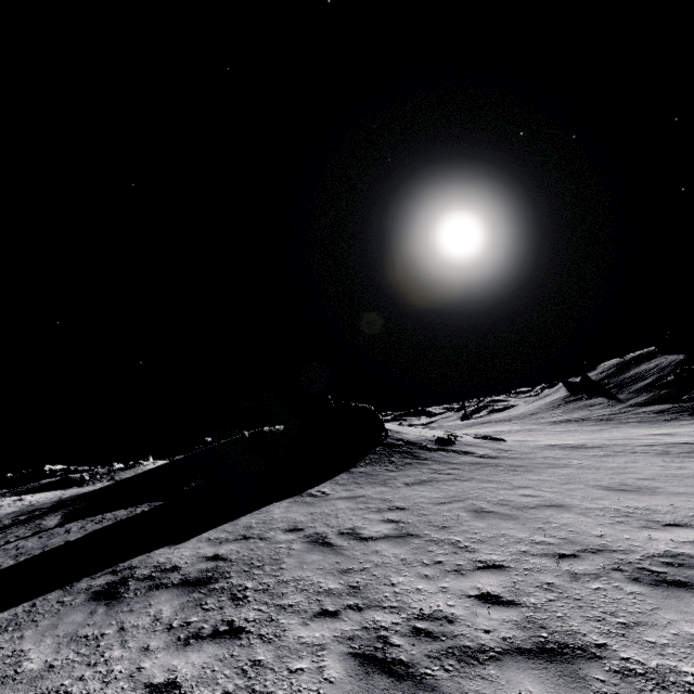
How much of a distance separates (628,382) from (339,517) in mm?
57032

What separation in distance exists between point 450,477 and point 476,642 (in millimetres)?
9479

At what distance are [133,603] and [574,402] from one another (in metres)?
59.7

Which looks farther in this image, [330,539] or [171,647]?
[330,539]

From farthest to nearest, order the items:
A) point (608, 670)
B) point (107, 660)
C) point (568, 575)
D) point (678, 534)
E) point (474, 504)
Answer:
point (474, 504) > point (678, 534) > point (568, 575) > point (107, 660) > point (608, 670)

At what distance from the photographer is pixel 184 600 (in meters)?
5.92

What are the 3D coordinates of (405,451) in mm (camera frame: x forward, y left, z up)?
(18922, -3164, -5706)

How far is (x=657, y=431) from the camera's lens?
84.5 ft

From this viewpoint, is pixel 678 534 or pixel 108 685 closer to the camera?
pixel 108 685

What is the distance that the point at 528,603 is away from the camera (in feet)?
15.1

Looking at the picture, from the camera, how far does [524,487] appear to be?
421 inches

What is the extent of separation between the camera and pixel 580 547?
6.16m

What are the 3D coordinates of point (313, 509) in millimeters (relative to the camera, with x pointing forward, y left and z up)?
(10555, 1006, -4931)

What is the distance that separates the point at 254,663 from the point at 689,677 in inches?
171

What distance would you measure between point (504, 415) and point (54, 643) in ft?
224

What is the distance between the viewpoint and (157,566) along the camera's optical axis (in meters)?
7.67

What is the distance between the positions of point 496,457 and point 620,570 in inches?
485

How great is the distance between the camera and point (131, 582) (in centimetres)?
699

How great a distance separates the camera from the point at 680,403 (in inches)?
1339

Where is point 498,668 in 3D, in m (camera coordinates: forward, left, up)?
(3.52, -1.54, -3.26)

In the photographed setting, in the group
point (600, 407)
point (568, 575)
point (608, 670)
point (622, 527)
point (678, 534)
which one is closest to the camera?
point (608, 670)

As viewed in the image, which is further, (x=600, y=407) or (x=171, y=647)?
(x=600, y=407)

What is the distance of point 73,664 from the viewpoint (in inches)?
179
